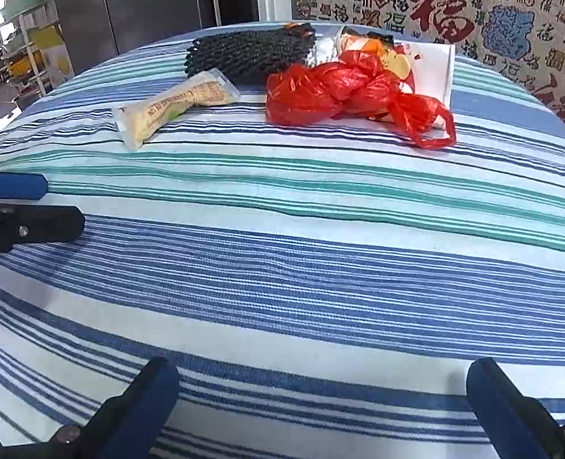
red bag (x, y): [350, 96]
